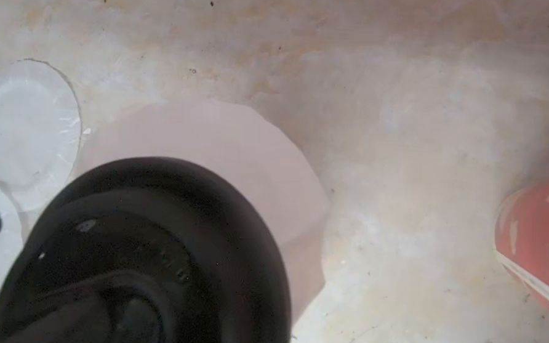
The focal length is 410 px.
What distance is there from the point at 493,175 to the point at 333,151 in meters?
0.101

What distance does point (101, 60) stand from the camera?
0.332 metres

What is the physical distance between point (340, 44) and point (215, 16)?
9.8cm

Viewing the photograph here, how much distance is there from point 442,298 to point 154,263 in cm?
21.8

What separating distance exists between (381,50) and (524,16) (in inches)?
3.53

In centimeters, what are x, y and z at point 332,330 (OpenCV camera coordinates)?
(3.8, 9.8, 28.2)

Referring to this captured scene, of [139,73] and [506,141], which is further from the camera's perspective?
[139,73]

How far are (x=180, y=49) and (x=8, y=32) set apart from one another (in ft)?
0.550

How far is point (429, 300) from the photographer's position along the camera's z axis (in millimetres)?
270

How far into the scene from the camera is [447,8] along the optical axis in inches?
10.89

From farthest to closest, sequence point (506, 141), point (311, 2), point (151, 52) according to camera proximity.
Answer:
point (151, 52) > point (311, 2) > point (506, 141)

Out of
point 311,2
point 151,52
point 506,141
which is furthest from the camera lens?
point 151,52

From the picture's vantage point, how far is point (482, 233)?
26.6cm

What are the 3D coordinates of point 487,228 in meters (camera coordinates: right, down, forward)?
(0.134, 0.033, 0.265)

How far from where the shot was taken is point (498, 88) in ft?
0.877

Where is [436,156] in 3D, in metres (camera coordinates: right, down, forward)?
(0.106, -0.010, 0.273)

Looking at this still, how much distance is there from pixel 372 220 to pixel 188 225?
194 mm

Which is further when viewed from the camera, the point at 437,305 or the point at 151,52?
the point at 151,52

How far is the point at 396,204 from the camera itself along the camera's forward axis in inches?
10.91

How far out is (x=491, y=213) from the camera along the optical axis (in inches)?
10.45

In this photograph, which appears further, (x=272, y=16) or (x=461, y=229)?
(x=272, y=16)

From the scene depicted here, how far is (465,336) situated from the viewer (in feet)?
0.869

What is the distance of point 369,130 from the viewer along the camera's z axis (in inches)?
11.16
